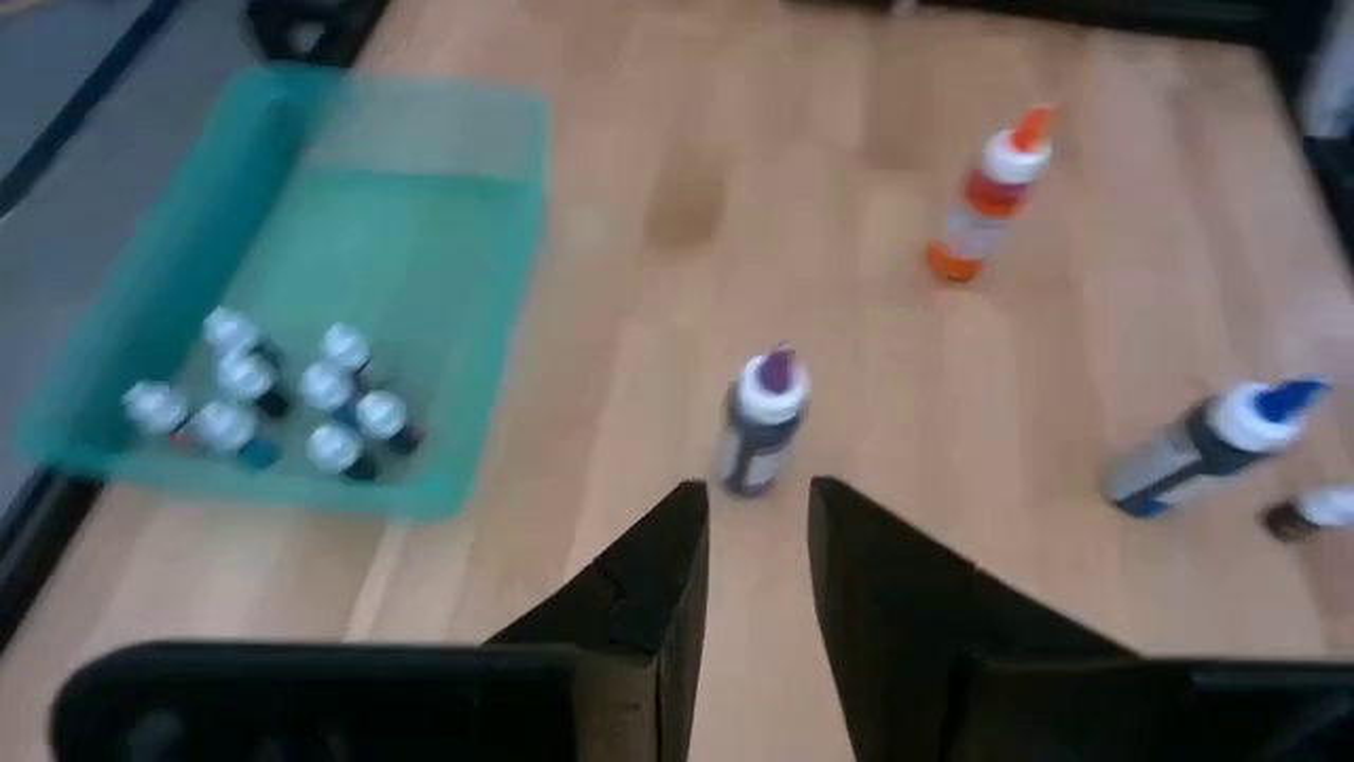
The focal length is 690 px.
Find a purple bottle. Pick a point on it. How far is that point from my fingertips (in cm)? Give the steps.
Where the fingertips would meet: at (746, 507), depth ≈ 11.0 cm
Purple bottle: at (769, 392), depth ≈ 28.2 cm
Forward = object depth - fingertip depth = 28.2 - 11.0 = 17.2 cm
Right of the fingertips ≈ 2.5 cm
Down from the fingertips ≈ -1.7 cm
Distance = √(forward² + right² + down²) = √(17.2² + 2.5² + (-1.7)²) = 17.5 cm
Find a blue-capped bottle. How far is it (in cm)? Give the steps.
Location: (1242, 424)
Opposite edges: (1196, 405), (1234, 473)
Span in the image = √((1234 - 1196)² + (473 - 405)²) = 78 px
Actual span ≈ 3.4 cm
Distance = focal length · actual span / span in the image = 690 · 3.4 / 78 = 30.1 cm
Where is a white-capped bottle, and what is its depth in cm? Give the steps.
Location: (335, 451)
Opposite edges: (307, 442), (371, 458)
Span in the image = √((371 - 307)² + (458 - 442)²) = 66 px
Actual span ≈ 3.0 cm
Distance = focal length · actual span / span in the image = 690 · 3.0 / 66 = 31.4 cm
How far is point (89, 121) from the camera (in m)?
1.623
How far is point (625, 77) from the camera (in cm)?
51.8
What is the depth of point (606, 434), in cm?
37.2
